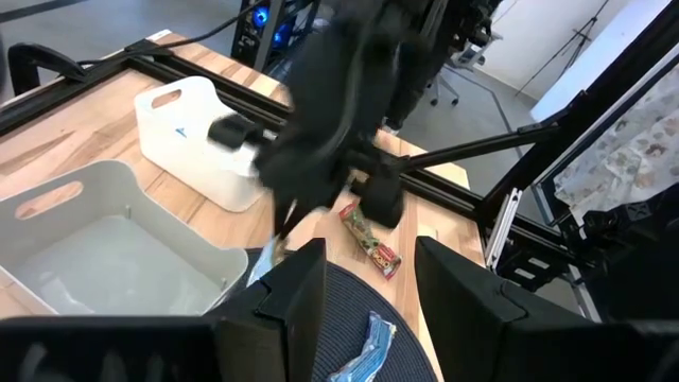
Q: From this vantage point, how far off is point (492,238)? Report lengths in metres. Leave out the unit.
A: 0.649
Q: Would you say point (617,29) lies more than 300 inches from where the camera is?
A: no
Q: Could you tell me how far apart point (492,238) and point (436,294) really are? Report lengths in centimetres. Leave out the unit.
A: 62.2
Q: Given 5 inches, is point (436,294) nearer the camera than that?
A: yes
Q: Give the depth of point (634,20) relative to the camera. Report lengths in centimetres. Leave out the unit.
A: 312.9
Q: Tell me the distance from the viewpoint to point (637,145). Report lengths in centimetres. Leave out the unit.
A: 201.9
